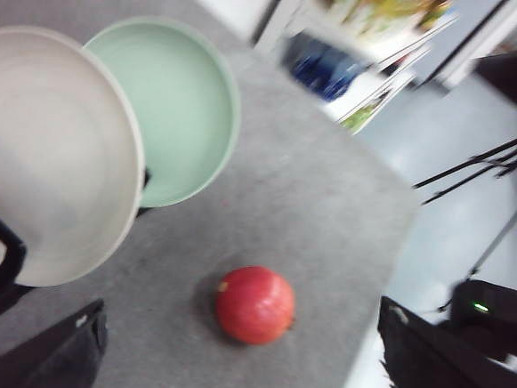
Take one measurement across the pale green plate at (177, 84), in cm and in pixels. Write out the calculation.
Real span ≈ 19.8 cm
Edges: (143, 18), (203, 186)
Span in pixels = √((203 - 143)² + (186 - 18)²) = 178 px
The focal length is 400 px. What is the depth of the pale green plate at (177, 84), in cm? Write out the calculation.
Depth = focal length × real span / span in pixels = 400 × 19.8 / 178 = 44.5 cm
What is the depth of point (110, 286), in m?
0.408
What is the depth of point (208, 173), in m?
0.442
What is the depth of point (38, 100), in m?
0.341
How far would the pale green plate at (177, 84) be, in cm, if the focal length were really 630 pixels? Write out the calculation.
Depth = focal length × real span / span in pixels = 630 × 19.8 / 178 = 70.1 cm
